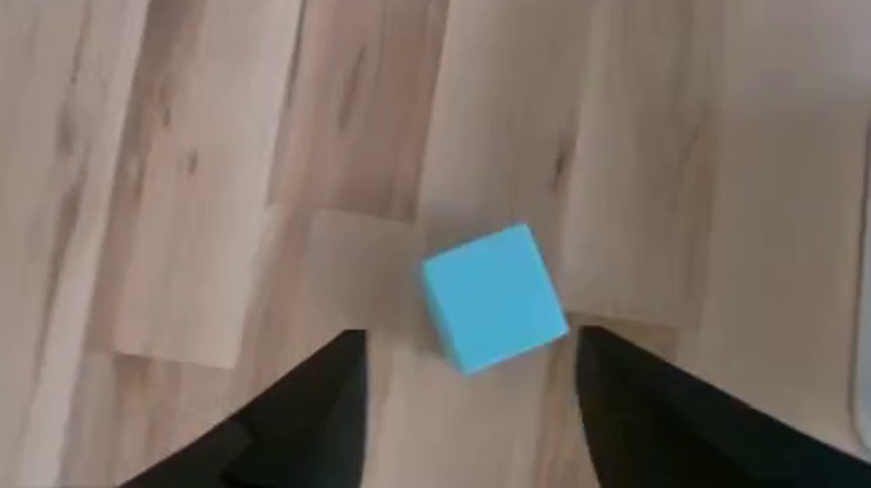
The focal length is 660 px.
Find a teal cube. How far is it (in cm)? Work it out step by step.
Pixel: (495, 297)
Edge pixels: (432, 322), (550, 277)
Size in the image = sqrt((550 - 432)^2 + (322 - 277)^2) = 126 px
Physical size ≈ 3.2 cm
Distance = focal length * physical size / size in the image = 660 * 3.2 / 126 = 16.8 cm
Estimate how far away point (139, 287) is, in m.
0.187
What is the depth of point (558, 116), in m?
0.198
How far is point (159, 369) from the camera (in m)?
0.186
